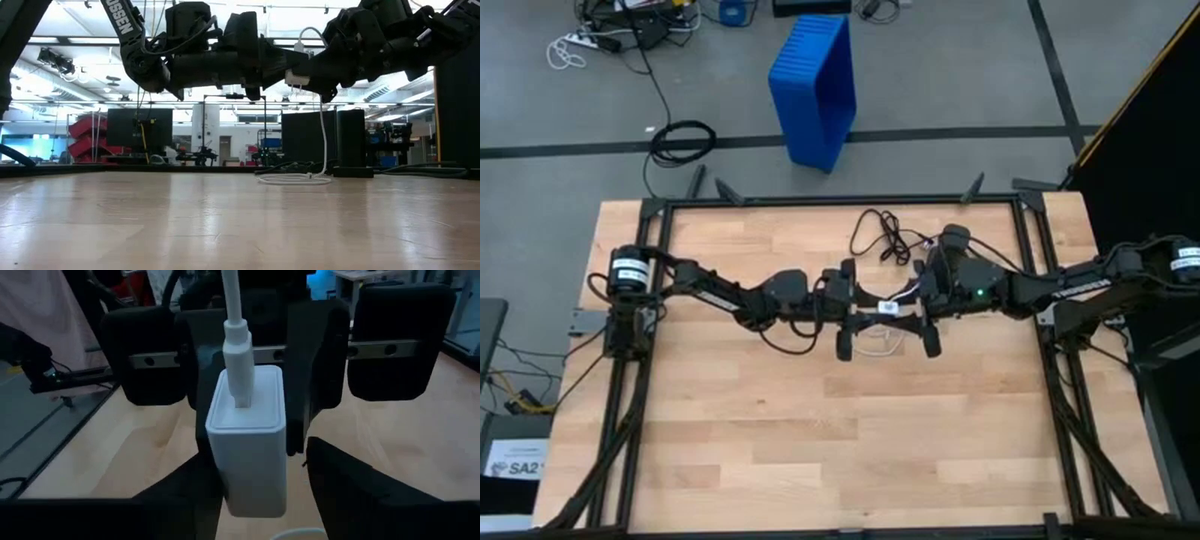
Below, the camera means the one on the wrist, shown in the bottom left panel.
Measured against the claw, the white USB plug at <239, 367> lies left.
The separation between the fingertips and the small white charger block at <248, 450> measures 1.4 inches.
